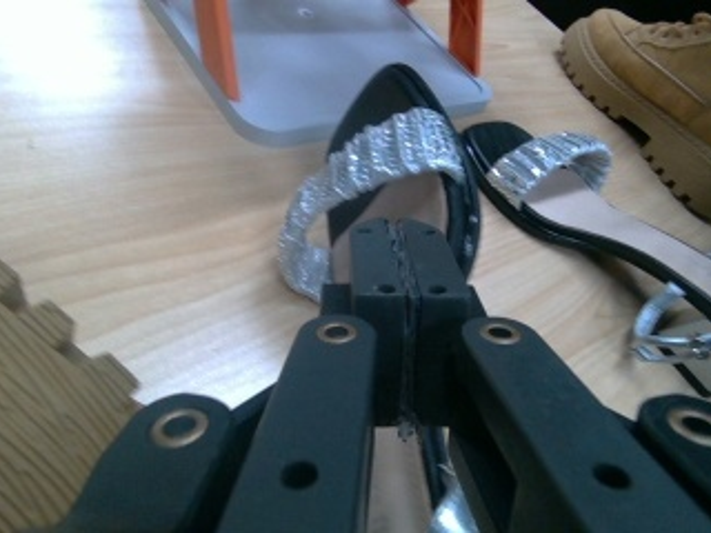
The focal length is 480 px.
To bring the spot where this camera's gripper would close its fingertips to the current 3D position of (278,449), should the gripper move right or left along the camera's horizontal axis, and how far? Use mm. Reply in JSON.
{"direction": "left", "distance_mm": 20}

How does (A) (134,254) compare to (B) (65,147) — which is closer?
(A) (134,254)

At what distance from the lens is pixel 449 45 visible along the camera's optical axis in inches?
16.98

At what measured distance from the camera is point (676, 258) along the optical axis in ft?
0.981

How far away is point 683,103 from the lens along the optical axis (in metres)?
0.435

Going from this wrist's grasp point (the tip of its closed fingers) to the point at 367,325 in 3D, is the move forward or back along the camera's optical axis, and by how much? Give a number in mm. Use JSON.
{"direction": "back", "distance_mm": 32}

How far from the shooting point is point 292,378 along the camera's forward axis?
0.220 ft

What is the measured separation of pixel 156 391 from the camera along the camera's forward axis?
188 millimetres

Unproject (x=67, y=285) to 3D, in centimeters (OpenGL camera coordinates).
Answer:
(-11.9, -0.8, -20.0)

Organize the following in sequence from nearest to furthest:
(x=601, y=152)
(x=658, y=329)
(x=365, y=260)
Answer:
1. (x=365, y=260)
2. (x=658, y=329)
3. (x=601, y=152)

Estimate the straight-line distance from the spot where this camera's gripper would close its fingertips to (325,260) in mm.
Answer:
134

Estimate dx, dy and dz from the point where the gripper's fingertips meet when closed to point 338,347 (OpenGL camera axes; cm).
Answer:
(-1.3, -1.0, 3.7)

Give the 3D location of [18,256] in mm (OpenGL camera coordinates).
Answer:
(-140, 4, -200)

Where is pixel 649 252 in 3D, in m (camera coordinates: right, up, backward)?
(0.186, 0.009, -0.302)

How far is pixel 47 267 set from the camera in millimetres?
202

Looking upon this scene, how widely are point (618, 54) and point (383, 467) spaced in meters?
0.475

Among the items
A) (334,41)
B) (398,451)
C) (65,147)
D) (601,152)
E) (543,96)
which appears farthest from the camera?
(543,96)

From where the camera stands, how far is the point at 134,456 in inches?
2.19

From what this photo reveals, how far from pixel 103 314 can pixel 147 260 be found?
32mm

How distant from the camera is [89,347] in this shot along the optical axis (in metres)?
0.188

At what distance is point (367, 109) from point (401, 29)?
25.6cm

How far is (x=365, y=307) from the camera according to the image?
3.32 inches

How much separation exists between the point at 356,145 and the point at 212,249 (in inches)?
3.60

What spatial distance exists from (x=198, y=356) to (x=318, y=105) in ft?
0.627

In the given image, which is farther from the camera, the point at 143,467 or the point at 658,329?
the point at 658,329

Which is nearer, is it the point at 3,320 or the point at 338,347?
the point at 338,347

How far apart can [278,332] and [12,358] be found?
13.0 cm
